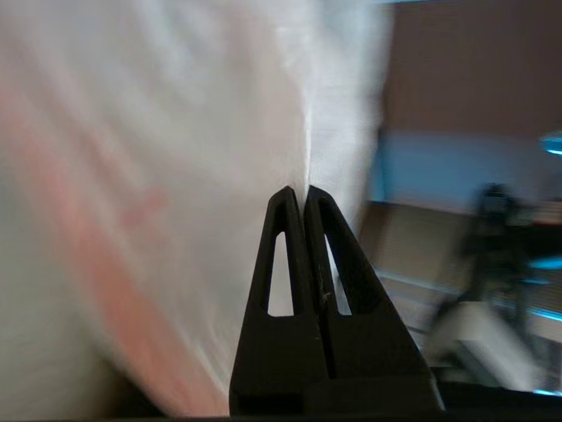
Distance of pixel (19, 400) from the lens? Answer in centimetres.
44.9cm.
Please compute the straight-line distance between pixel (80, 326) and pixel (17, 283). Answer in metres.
0.114m.
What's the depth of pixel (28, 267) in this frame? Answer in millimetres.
439mm.
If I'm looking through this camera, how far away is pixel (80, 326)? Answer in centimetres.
51.0cm.
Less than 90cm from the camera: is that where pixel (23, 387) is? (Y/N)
Y.
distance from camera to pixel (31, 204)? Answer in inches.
16.9in.
